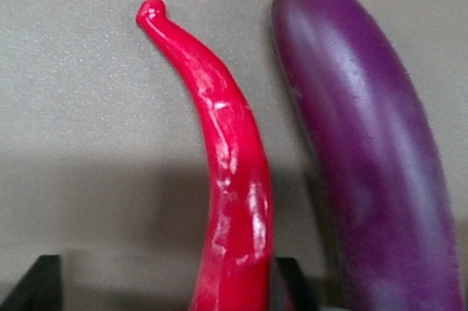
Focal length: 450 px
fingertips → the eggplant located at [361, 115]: 8.9 centimetres.
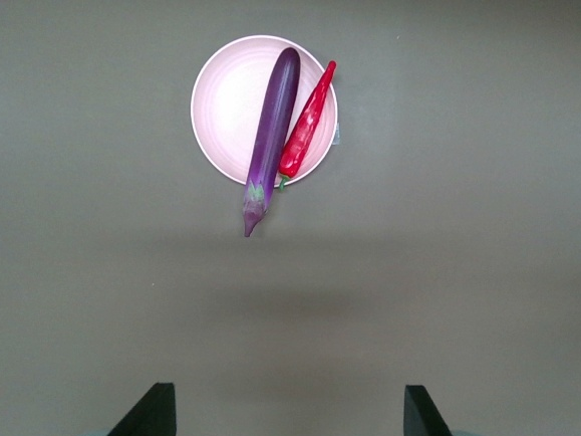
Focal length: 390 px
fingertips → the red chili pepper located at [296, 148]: 41.8 centimetres.
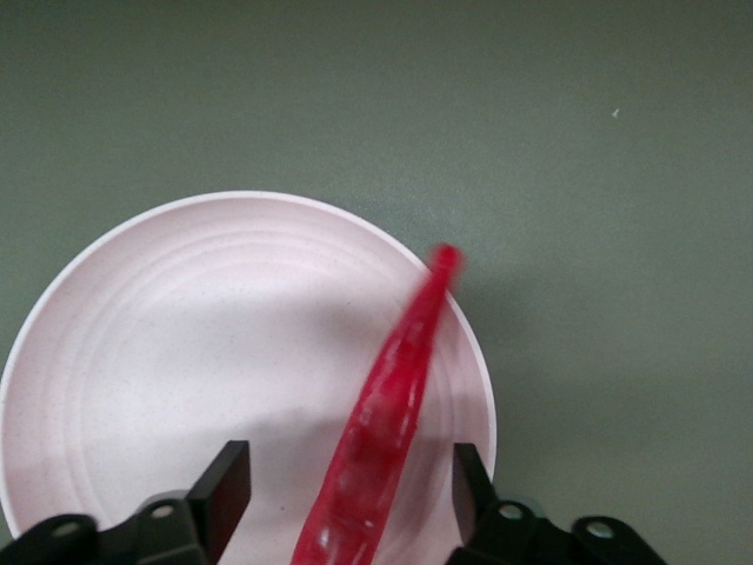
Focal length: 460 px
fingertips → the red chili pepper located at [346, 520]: 3.8 centimetres.
